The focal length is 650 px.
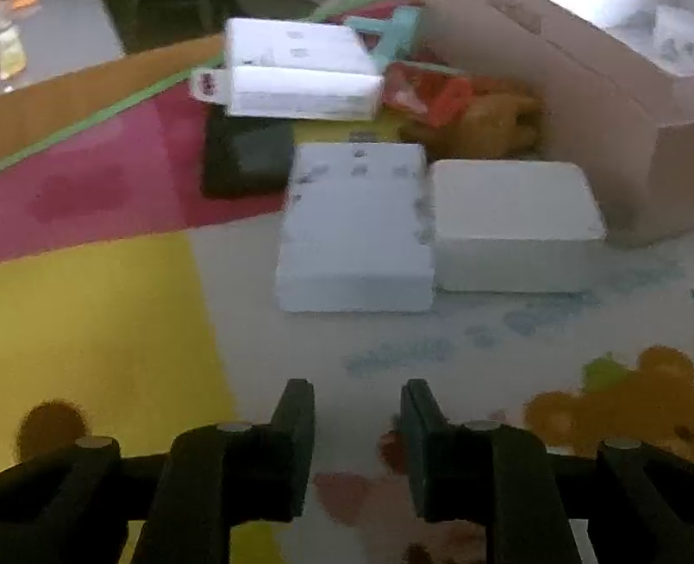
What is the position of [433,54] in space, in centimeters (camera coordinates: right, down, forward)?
(4.9, -13.0, 35.6)

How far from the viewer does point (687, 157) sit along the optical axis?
0.204m

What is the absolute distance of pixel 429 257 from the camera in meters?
0.200

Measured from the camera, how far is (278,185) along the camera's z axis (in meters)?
0.257

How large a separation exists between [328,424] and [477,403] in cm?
4.2

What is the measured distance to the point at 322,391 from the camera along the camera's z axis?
18.4cm

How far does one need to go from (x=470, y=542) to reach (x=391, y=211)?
11.0cm

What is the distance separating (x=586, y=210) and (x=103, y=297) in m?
0.165

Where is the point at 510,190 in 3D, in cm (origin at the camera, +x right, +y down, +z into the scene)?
(5.5, -3.1, 21.4)

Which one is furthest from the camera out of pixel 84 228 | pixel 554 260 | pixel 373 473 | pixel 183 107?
pixel 183 107

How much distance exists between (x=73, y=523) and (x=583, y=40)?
224 millimetres

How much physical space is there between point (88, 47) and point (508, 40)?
655mm

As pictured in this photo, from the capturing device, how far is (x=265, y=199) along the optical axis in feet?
0.833

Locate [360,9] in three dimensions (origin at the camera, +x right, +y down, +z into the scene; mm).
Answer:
(9, -187, 419)

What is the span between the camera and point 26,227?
0.243 metres

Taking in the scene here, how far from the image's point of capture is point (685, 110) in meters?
0.191

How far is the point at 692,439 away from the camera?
0.531 feet

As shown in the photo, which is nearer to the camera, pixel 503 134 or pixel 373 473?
pixel 373 473

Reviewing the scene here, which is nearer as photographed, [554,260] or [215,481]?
[215,481]

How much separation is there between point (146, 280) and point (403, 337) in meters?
0.090

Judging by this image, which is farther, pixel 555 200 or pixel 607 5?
pixel 607 5

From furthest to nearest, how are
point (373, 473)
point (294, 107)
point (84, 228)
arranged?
point (294, 107)
point (84, 228)
point (373, 473)

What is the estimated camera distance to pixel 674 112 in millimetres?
189
